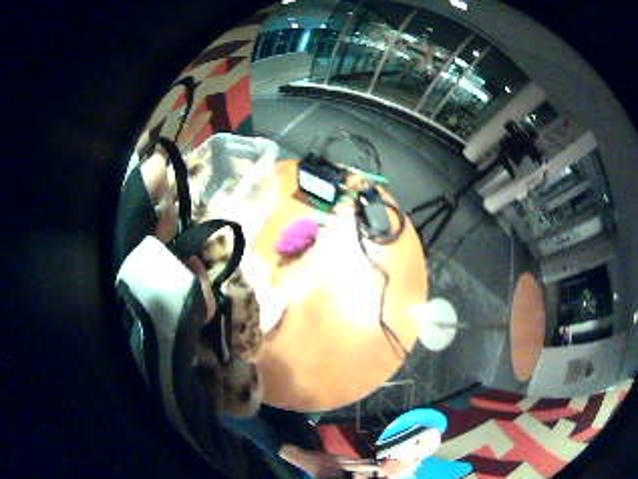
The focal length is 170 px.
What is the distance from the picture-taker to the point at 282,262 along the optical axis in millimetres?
420

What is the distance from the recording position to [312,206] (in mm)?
477

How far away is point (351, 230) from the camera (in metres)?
0.454

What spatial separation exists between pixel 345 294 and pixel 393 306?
0.132 meters

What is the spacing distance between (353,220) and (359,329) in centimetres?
29.4

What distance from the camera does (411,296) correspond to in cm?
38.4

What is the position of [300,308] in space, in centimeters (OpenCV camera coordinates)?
(-5.1, 16.2, 37.6)

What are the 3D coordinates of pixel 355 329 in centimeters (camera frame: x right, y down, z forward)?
(7.5, 21.9, 35.9)

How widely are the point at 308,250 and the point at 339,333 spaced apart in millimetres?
219

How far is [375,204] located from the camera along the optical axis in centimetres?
43.3

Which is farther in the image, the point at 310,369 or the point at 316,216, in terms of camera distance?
the point at 316,216

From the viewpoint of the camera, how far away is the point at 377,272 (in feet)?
1.359

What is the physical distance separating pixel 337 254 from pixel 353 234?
0.074 meters

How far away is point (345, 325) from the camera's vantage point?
36.4 centimetres

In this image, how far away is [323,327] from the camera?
36.2 cm

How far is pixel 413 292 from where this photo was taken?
38.8 centimetres

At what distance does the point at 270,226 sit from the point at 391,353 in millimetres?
463

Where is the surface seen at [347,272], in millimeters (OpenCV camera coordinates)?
(70, 85, 412)

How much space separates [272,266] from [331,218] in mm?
206
